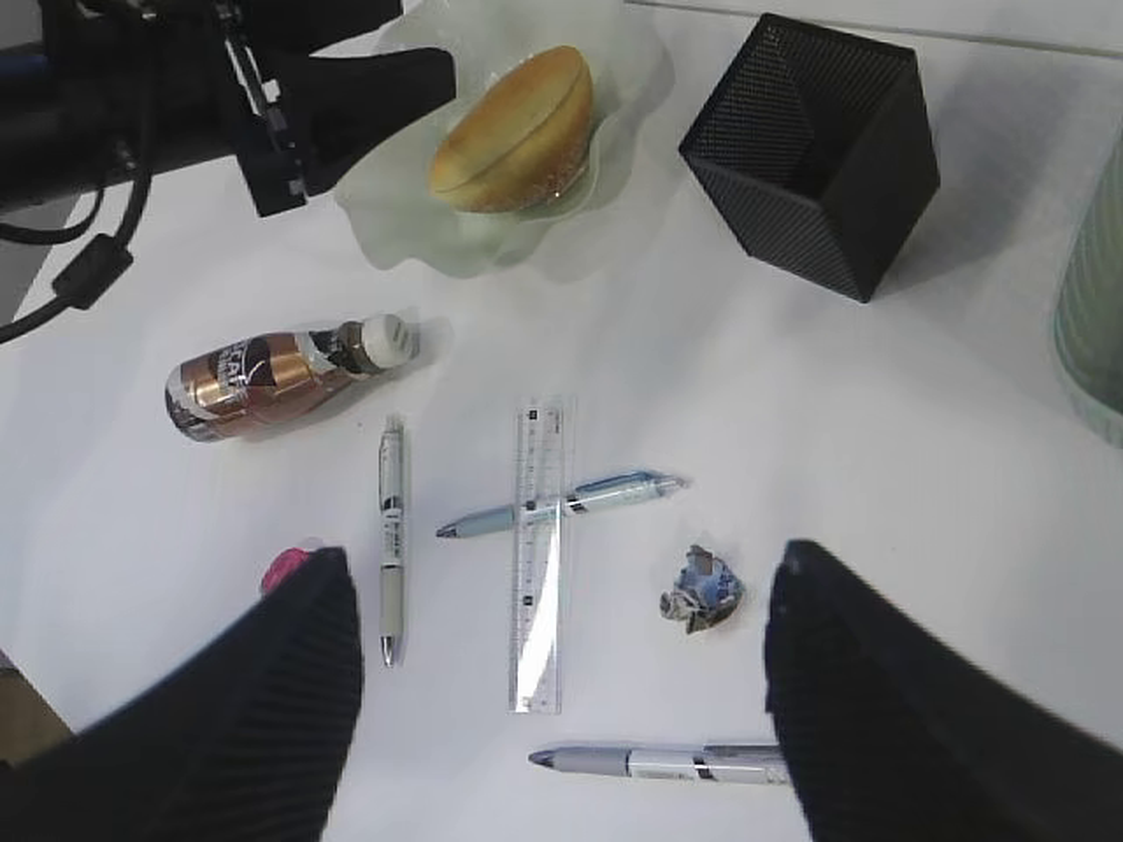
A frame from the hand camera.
1. The coffee would end up on which side, right or left, if the picture were turned through 180°?
right
2. Would swinging the camera right bring the coffee closer to the middle of the image?
no
